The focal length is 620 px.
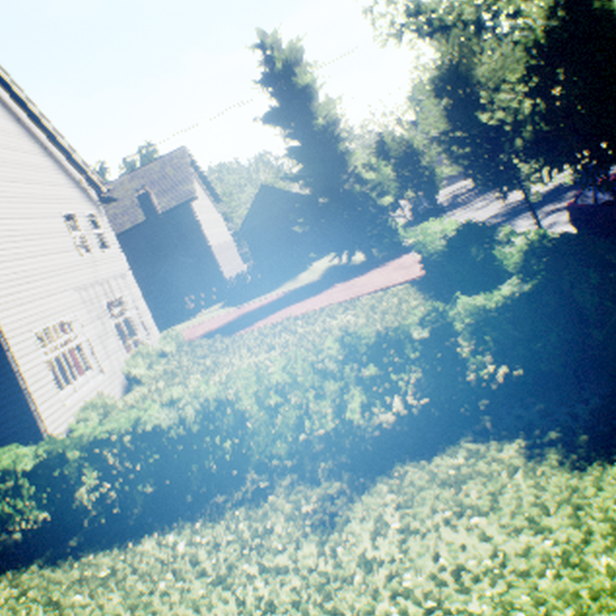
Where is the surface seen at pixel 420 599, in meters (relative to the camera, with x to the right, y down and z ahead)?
(0.94, 2.46, 5.94)

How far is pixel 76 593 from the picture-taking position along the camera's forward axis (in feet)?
26.4

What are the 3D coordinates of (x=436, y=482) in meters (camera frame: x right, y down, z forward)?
(1.47, 1.98, 7.88)

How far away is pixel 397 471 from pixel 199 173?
42528 millimetres

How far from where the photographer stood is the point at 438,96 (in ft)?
61.2

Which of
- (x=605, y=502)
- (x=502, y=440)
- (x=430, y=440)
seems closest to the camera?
(x=605, y=502)

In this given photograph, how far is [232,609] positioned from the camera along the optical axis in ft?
22.3

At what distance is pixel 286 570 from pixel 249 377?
3683 millimetres

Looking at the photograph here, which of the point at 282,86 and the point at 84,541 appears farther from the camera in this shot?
the point at 282,86

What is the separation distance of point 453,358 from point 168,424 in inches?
175

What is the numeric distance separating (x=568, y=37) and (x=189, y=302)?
101ft

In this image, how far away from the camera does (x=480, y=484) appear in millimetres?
7595

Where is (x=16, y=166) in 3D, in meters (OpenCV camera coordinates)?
(-8.79, -4.31, 17.57)

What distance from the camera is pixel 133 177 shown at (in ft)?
148

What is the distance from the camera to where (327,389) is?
974cm

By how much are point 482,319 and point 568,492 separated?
3.16 meters

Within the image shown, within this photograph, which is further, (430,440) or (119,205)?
(119,205)

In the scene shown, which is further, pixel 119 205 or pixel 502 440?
pixel 119 205

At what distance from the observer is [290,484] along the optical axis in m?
9.18

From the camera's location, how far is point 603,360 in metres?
9.03

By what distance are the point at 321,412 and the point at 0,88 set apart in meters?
15.5

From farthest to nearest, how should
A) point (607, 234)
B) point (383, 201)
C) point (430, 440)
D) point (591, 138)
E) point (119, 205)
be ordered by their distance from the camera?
point (119, 205) → point (383, 201) → point (607, 234) → point (591, 138) → point (430, 440)

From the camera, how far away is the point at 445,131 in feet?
59.9
